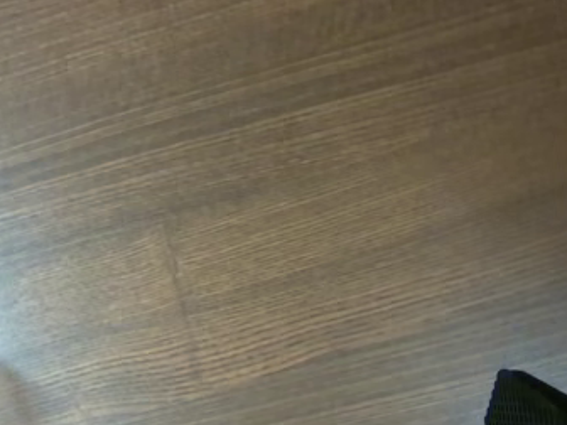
**Question:** Could you estimate how far the spot at (442, 122) is from the camera? Give it in m. Reply in plain English.
**Answer:** The spot at (442, 122) lies at roughly 0.329 meters from the camera.

**Question:** Please tell me the depth of the spot at (542, 336) as seen from the camera. Give it in m. Reply in plain English.
**Answer:** The spot at (542, 336) is at a depth of 0.329 meters.

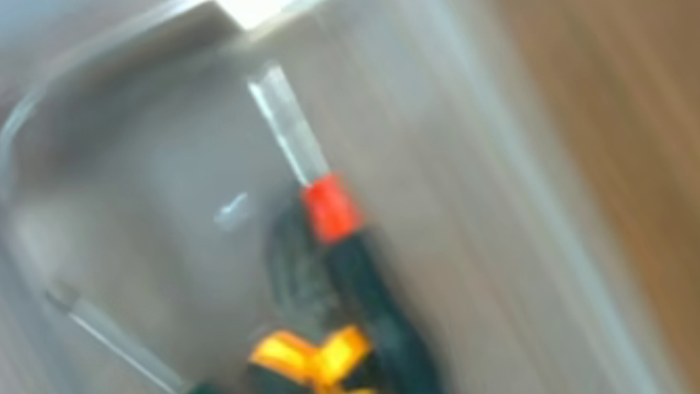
**Question:** Could you estimate how far the spot at (183, 292) is from the camera? Give it in m. Reply in plain English.
**Answer:** The spot at (183, 292) lies at roughly 0.269 meters from the camera.

**Question:** Please tell me the depth of the spot at (42, 223) as seen from the camera. Give it in m. Reply in plain English.
**Answer:** The spot at (42, 223) is at a depth of 0.275 meters.

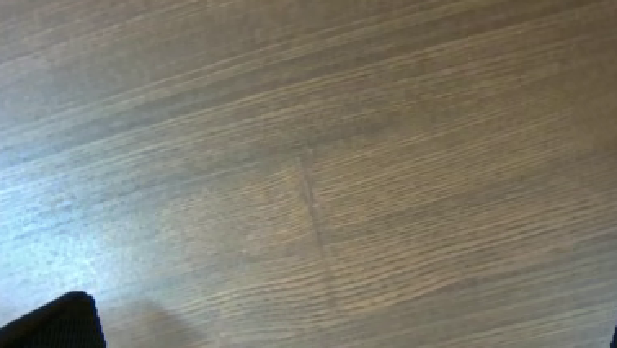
**Question:** Could you estimate how far the spot at (258, 190) is from the camera? Give it in m. Reply in plain English.
**Answer:** The spot at (258, 190) lies at roughly 0.332 meters from the camera.

**Question:** Please tell me the depth of the spot at (586, 205) as seen from the camera. Give it in m. Reply in plain English.
**Answer:** The spot at (586, 205) is at a depth of 0.301 meters.

